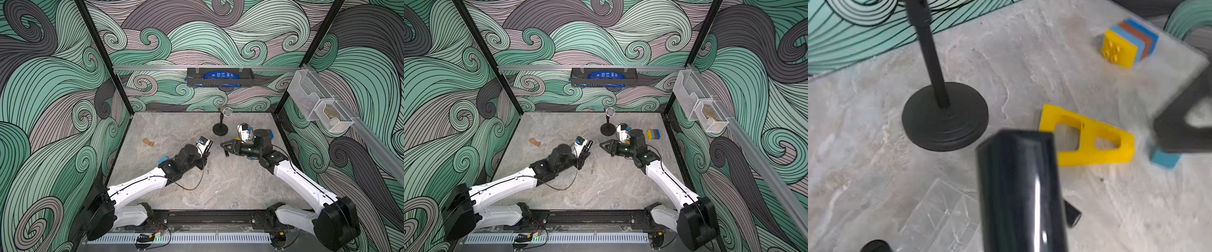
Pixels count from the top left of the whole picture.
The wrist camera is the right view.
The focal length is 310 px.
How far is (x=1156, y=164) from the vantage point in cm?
38.0

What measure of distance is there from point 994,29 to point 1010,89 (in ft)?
0.499

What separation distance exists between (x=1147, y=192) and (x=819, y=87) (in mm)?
464

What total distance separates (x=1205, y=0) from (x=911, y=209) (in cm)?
60.1

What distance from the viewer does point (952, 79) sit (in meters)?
0.493

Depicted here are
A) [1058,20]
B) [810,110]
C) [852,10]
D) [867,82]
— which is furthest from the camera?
[1058,20]

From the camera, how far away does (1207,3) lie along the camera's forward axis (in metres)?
0.577

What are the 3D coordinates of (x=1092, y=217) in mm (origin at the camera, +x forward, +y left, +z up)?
(331, -93, -98)

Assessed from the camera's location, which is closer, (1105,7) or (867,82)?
(867,82)

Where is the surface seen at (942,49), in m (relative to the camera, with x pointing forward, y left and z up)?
(0.544, 0.106, 0.110)

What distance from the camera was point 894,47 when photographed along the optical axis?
57.8 centimetres

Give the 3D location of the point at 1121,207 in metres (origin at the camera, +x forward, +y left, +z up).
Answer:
(0.339, -0.128, -0.090)

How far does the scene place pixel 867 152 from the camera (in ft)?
1.308

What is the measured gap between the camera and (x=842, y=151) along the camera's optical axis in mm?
400

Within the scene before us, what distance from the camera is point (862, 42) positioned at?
54.6 centimetres

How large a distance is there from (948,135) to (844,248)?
0.159 meters

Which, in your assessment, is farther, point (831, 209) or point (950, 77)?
point (950, 77)

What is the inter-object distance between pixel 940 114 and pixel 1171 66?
0.385 m

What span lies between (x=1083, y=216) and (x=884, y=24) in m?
0.435

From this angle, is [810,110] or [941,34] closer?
[810,110]

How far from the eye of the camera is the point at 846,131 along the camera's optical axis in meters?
0.423

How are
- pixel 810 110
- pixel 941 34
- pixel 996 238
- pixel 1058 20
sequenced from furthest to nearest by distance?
pixel 1058 20
pixel 941 34
pixel 810 110
pixel 996 238

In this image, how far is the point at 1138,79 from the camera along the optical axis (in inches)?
19.53
